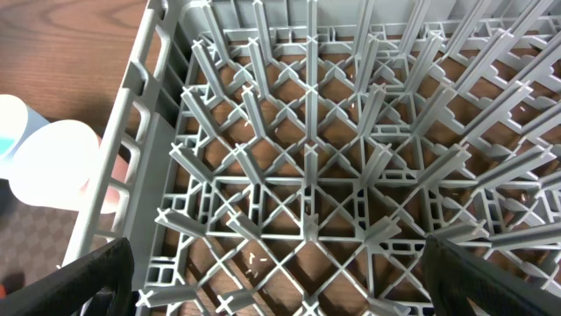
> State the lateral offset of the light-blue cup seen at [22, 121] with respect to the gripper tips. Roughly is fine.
Something like 24 cm left.
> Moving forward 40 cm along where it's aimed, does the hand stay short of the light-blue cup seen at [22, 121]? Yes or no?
No.
